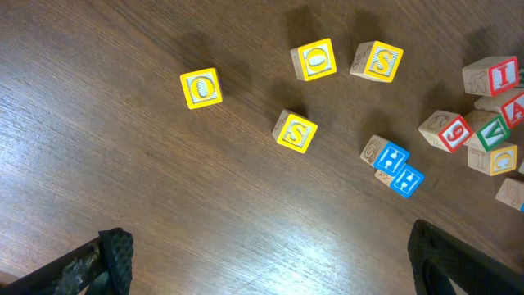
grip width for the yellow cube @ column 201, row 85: 30 millimetres
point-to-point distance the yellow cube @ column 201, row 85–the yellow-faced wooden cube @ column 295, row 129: 94 millimetres
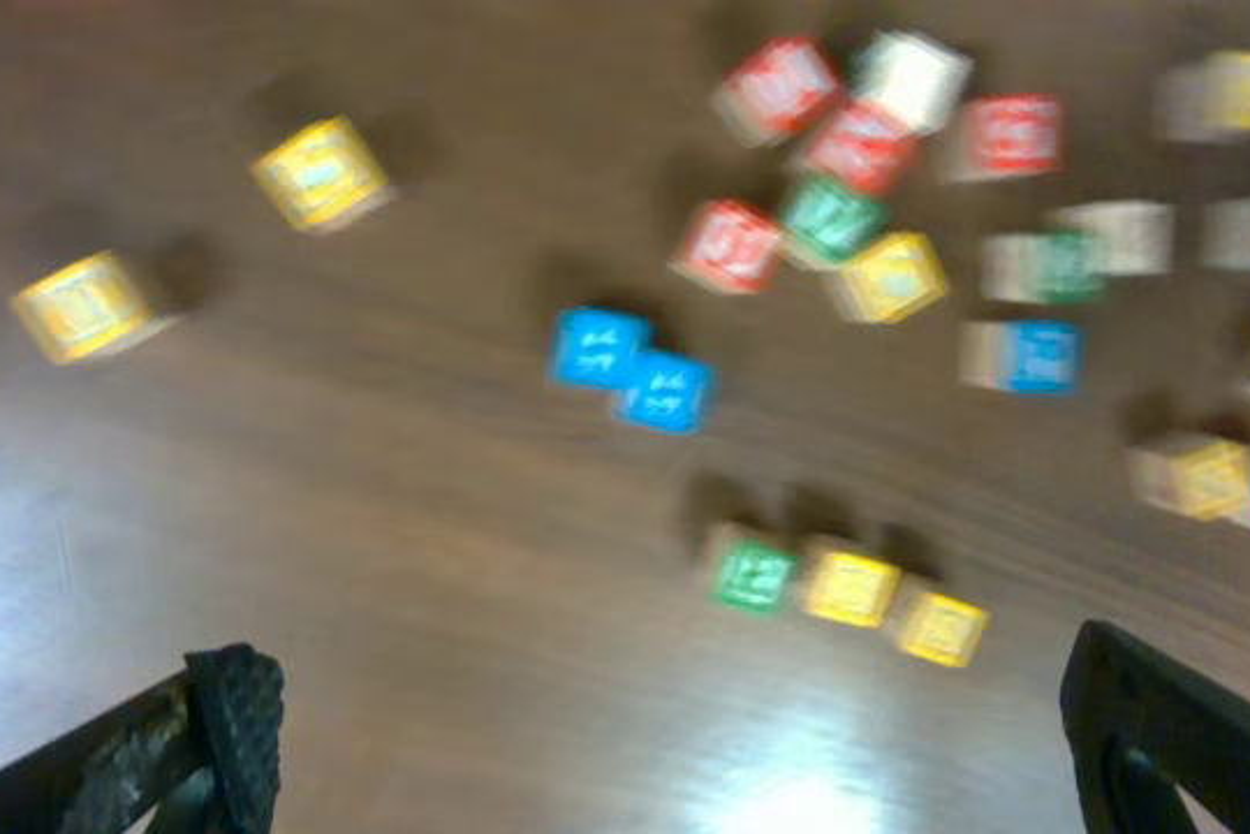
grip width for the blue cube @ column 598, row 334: 34 millimetres
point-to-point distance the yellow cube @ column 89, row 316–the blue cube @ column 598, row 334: 198 millimetres
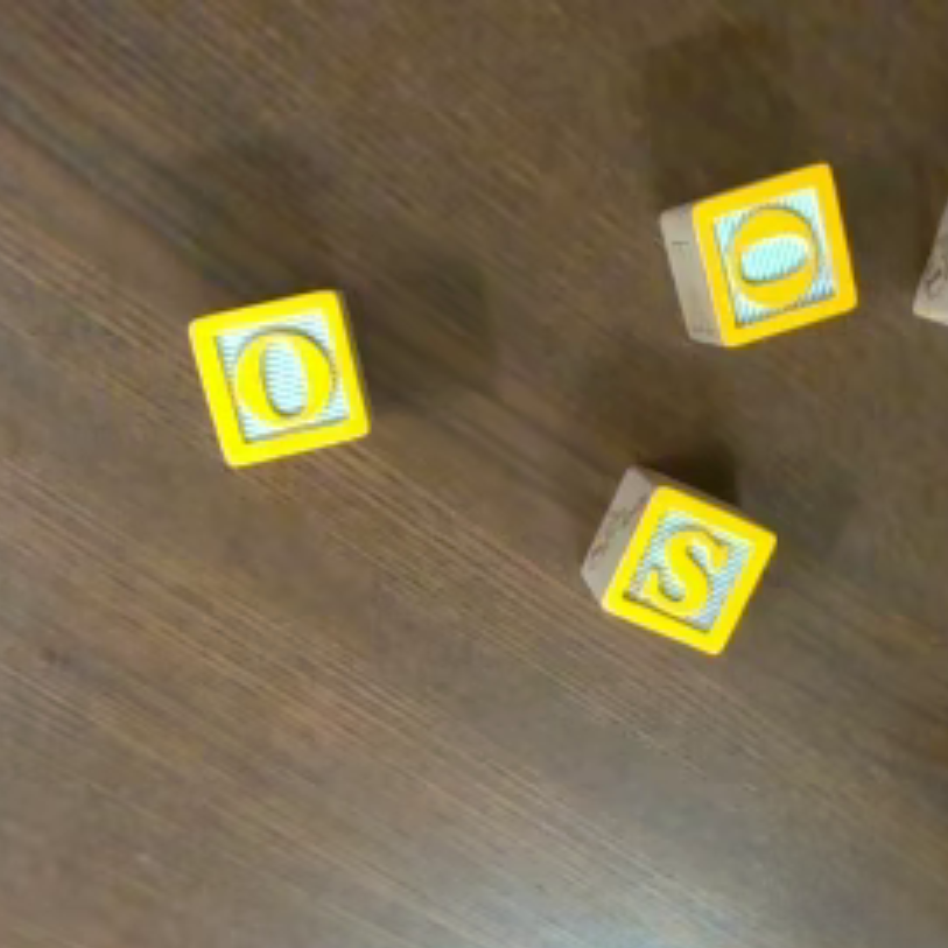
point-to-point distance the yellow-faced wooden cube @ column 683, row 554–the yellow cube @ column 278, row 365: 94 millimetres
